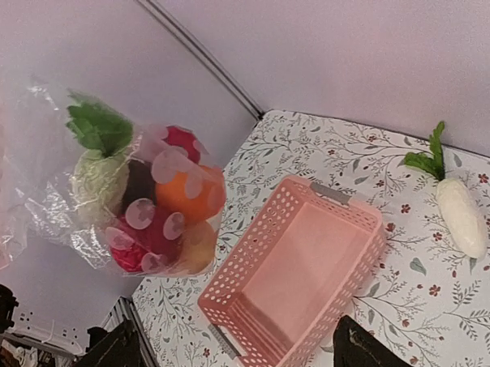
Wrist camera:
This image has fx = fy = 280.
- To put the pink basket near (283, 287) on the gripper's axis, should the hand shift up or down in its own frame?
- down
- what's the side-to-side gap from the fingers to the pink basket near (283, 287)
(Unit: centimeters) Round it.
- 9 cm to the right
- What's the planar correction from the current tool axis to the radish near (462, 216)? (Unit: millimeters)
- 303 mm to the right; 58 mm down
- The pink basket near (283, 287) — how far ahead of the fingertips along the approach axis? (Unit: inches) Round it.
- 11 in
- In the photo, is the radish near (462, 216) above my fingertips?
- yes
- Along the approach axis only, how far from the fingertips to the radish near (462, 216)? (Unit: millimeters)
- 173 mm
